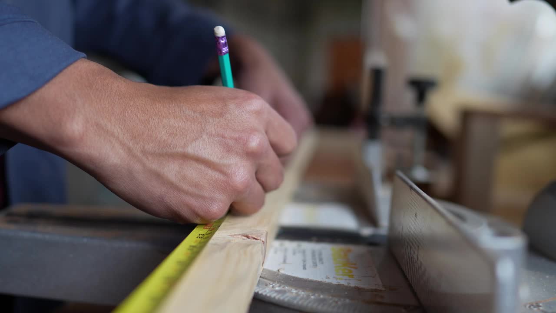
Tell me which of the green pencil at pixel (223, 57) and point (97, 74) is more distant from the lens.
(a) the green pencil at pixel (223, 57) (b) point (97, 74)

(a) the green pencil at pixel (223, 57)

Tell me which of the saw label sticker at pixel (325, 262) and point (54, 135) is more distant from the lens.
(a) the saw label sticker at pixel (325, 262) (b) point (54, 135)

(a) the saw label sticker at pixel (325, 262)

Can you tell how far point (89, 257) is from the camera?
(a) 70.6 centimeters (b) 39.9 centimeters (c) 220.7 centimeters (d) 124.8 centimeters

(b) 39.9 centimeters

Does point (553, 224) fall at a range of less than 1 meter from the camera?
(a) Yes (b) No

(a) Yes

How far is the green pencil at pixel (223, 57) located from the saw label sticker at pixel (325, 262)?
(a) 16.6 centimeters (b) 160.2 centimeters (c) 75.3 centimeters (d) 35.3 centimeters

(a) 16.6 centimeters

